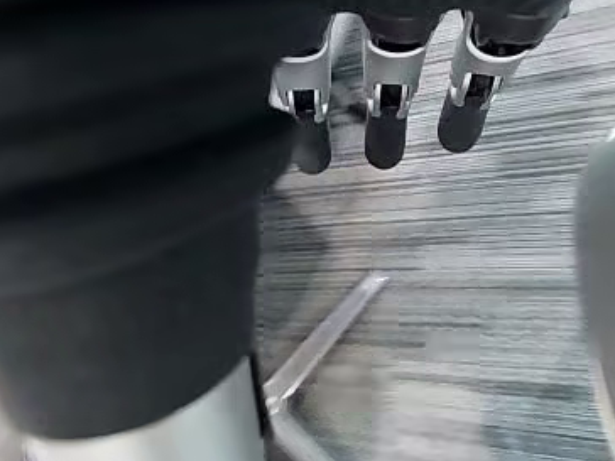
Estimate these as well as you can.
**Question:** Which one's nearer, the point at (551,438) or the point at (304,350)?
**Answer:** The point at (551,438).

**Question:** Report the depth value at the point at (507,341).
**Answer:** 57.9 cm.

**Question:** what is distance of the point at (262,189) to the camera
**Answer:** 6.6 cm.

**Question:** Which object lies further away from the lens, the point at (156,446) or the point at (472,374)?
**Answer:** The point at (472,374).

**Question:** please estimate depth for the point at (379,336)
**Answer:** 66.4 cm.

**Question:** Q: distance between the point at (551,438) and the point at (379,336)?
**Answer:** 22.4 cm.

